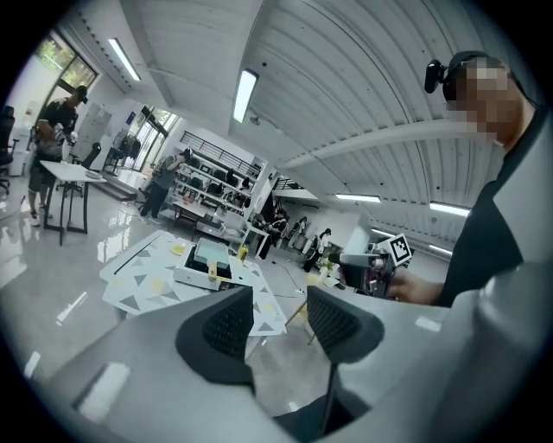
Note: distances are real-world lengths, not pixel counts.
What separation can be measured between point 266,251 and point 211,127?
383.8 cm

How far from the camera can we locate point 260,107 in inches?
74.77

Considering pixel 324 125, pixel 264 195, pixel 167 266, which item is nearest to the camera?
pixel 167 266

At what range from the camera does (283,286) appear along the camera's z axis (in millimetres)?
2591

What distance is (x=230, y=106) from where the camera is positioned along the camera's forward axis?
2098 mm

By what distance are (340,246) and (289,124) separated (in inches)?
166.97

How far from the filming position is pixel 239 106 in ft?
5.186

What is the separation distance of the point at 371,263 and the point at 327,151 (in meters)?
2.530

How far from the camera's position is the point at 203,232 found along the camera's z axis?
3.126 m

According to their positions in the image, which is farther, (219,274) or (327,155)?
(327,155)

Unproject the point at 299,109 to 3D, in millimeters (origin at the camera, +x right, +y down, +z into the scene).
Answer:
(322, -1794, 1639)

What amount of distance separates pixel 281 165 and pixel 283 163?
0.398 feet

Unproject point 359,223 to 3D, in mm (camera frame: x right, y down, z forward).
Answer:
(3022, -33, 4481)

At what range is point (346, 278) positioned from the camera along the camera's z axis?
306mm

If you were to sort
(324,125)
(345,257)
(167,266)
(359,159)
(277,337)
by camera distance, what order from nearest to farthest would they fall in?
(345,257), (167,266), (277,337), (324,125), (359,159)

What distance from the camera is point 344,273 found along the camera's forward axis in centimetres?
30.8

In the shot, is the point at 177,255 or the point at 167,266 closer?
the point at 167,266

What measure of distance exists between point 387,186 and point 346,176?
99.0cm

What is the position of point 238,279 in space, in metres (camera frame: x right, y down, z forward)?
(-0.192, 0.258, 0.578)

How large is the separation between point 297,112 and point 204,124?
278.7cm

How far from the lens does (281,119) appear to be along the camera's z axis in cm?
205.3

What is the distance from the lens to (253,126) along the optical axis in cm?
259.7

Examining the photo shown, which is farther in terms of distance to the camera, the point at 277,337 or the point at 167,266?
the point at 277,337
